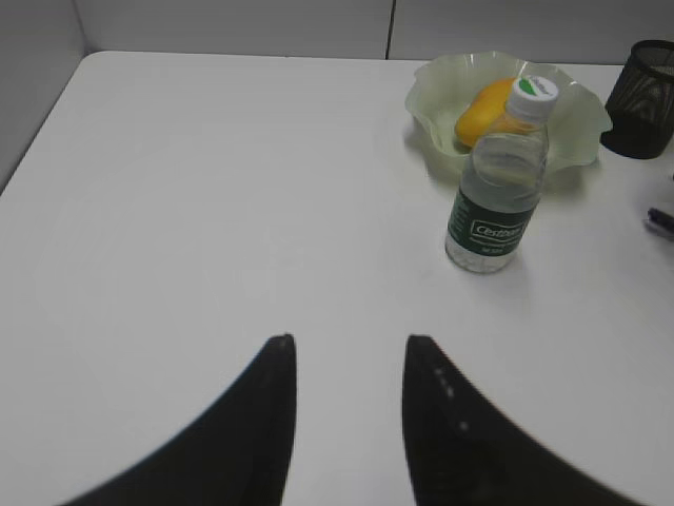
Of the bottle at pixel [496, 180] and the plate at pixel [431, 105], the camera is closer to the bottle.
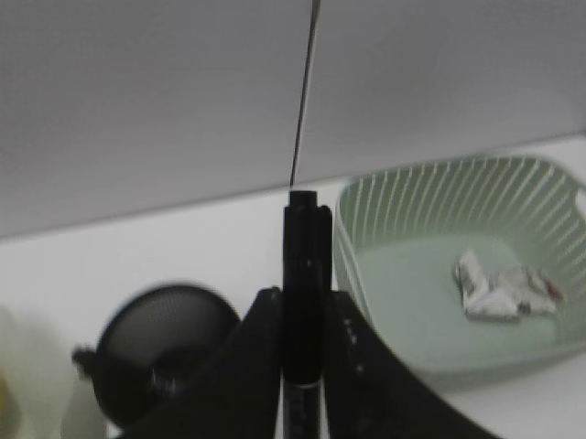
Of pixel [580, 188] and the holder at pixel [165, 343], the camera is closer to the holder at pixel [165, 343].
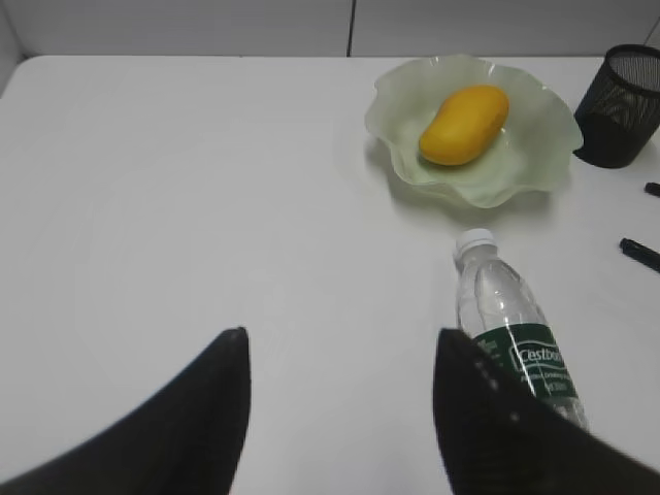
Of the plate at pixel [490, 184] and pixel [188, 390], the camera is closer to pixel [188, 390].
